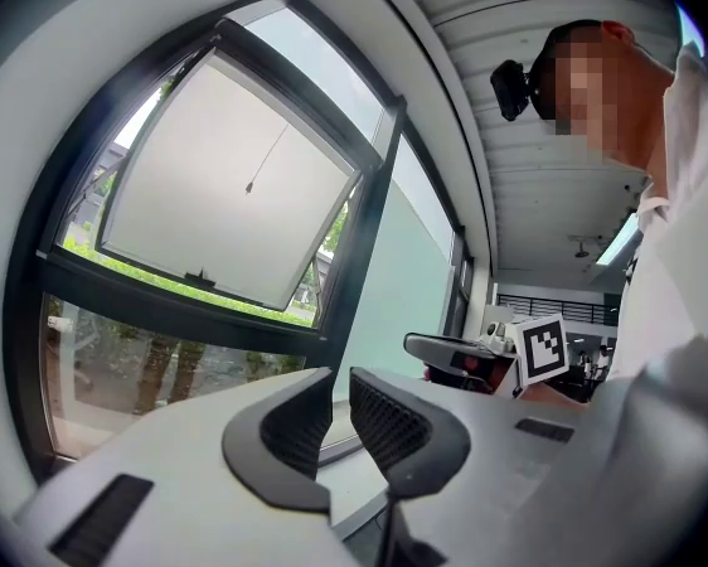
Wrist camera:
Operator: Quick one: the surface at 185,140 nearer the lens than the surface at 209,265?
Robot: Yes
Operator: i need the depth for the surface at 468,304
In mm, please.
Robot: Somewhere near 2736mm.
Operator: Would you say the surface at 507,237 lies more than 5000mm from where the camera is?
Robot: No
